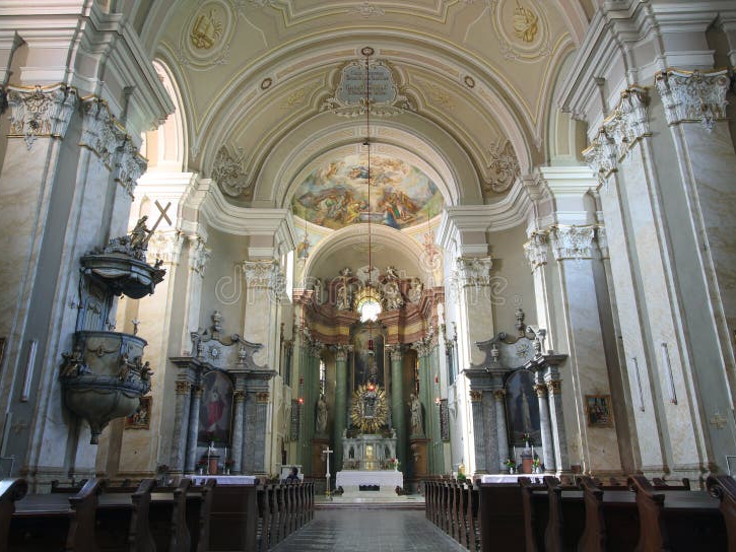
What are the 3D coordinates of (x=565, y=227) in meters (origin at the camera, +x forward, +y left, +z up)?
(11.47, -3.95, 0.96)

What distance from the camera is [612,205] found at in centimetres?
762

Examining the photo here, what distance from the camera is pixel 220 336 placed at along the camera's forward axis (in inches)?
522

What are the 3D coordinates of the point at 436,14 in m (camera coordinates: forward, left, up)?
(12.48, -1.48, 5.67)

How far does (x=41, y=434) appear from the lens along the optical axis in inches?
240

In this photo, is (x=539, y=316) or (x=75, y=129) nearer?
(x=75, y=129)

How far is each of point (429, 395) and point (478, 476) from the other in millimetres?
9786

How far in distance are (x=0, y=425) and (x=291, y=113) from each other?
37.0 ft

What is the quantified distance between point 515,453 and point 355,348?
12.9 meters

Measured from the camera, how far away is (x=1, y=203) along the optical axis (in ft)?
21.5

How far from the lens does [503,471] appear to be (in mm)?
12356

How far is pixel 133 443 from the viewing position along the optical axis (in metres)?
10.4

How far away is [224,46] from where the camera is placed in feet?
40.1

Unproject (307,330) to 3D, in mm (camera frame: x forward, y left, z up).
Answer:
(22549, 2385, -2129)

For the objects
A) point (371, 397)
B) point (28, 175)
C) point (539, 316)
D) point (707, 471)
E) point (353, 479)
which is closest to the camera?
point (707, 471)

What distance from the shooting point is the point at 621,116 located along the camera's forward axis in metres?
7.15

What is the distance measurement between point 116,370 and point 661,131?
7.01 metres

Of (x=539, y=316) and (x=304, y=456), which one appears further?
(x=304, y=456)

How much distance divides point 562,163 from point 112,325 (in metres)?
9.31

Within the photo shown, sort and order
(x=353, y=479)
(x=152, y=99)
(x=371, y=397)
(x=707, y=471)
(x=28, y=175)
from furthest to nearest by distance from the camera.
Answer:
1. (x=371, y=397)
2. (x=353, y=479)
3. (x=152, y=99)
4. (x=28, y=175)
5. (x=707, y=471)

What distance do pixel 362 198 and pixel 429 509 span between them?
1397 centimetres

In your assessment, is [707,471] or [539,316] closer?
[707,471]

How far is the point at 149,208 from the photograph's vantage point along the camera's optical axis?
12.0 meters
